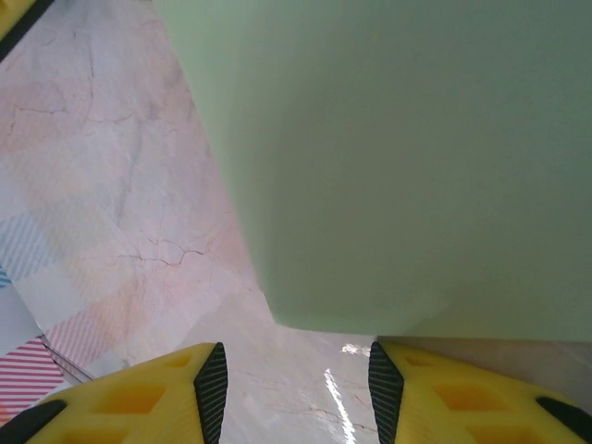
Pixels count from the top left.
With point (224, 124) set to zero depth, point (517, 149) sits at -0.037m.
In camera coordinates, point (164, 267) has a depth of 0.152m.
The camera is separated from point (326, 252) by 0.088m.
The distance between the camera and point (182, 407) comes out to 0.061m.
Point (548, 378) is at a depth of 0.067m.
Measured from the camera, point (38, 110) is 0.163m away.
